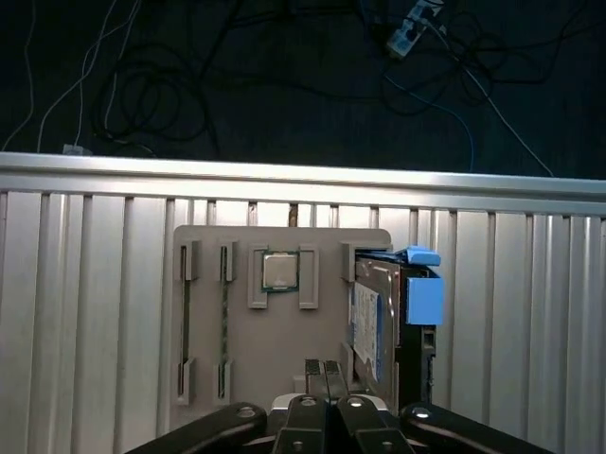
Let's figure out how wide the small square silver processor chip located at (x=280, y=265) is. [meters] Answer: Something like 0.032m.
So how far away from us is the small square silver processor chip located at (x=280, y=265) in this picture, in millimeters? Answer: The depth is 348mm.
